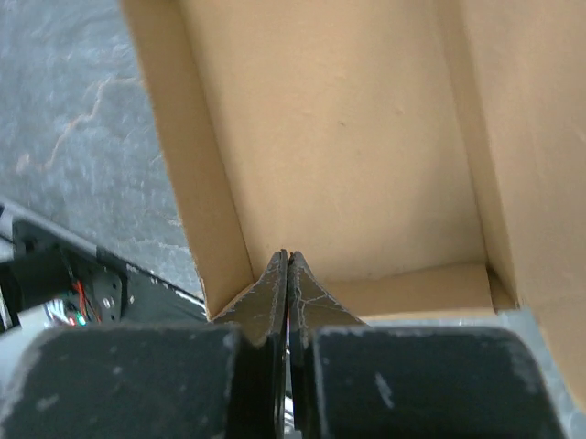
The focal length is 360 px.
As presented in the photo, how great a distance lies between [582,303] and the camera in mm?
160

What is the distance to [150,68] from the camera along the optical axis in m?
0.243

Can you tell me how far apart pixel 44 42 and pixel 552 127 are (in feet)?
1.464

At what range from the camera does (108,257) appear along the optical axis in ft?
1.268

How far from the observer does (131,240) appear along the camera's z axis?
0.365 meters

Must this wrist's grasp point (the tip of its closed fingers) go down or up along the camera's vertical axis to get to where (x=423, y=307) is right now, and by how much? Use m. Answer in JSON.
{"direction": "down", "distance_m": 0.031}

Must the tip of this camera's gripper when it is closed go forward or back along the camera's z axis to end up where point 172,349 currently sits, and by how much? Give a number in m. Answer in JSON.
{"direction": "back", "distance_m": 0.116}

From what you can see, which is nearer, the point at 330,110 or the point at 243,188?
the point at 330,110

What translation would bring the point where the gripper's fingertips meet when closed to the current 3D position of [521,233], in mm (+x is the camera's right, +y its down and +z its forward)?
(107, -11, 13)

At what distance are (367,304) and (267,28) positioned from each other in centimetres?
20.2

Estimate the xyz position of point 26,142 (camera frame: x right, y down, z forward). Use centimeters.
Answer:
(-31.1, -9.2, 41.2)

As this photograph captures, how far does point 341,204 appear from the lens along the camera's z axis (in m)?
0.256

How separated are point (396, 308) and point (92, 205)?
33.4 cm

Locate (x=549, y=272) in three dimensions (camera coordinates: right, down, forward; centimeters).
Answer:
(11.8, 2.4, 16.2)

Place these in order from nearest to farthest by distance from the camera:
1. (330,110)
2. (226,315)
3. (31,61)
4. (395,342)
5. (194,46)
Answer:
(395,342) < (226,315) < (330,110) < (194,46) < (31,61)

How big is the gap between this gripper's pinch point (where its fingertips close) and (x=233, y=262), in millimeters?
143

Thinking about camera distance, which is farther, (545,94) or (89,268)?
(89,268)

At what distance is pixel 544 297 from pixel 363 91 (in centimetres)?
15.5

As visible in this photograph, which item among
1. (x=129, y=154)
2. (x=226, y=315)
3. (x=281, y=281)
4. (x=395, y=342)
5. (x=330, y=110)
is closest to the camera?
(x=395, y=342)

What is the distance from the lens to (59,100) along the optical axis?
371 millimetres

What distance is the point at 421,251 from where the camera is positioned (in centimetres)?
23.8

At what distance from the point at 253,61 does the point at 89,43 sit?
0.185m

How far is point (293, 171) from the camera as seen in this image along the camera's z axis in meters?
0.268

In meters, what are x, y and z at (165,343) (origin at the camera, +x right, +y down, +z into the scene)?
(-0.012, 0.012, 0.033)

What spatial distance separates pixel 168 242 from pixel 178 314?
73 millimetres

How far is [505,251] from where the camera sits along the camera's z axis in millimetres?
173

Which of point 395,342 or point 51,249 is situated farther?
point 51,249
